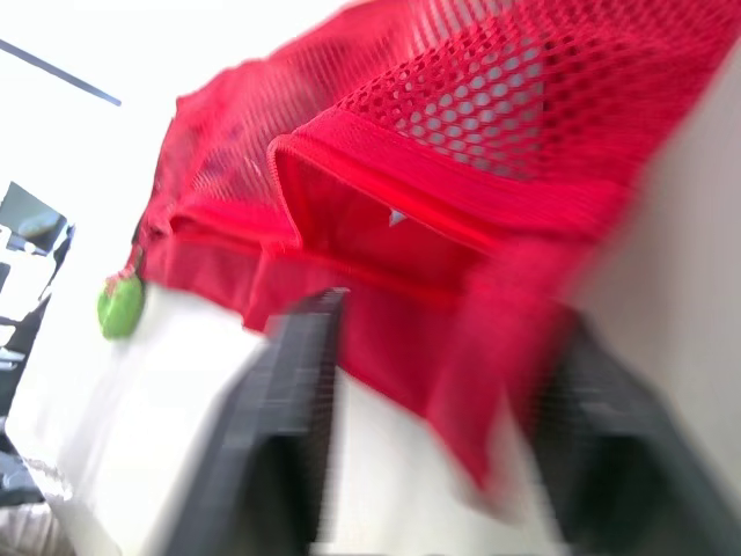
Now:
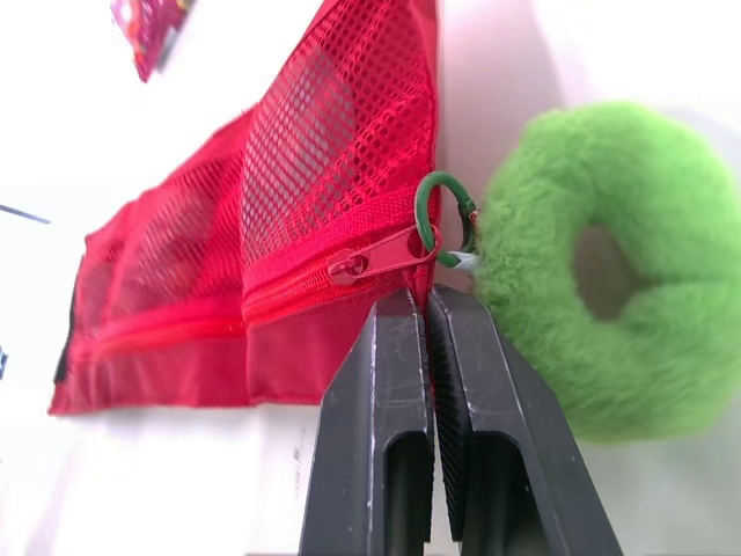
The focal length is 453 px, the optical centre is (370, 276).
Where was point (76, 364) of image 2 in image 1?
[158, 240]
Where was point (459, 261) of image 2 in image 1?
moved
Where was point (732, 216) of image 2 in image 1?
out of view
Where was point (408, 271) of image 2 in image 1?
moved
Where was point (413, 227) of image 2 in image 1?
moved
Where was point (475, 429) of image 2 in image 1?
on the gripper
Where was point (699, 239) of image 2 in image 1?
out of view
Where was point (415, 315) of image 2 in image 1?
on the gripper
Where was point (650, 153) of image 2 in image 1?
out of view
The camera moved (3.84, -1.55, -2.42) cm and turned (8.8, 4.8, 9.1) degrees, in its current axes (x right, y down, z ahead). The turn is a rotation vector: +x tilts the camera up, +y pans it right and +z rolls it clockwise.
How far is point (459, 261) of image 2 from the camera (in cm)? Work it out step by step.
Same point in image 1: it moved, so can't triangulate
Depth by eye ~ 9.6 cm
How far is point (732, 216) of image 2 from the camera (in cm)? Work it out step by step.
Same point in image 1: out of view, so can't triangulate
Depth by eye ~ 7.4 cm
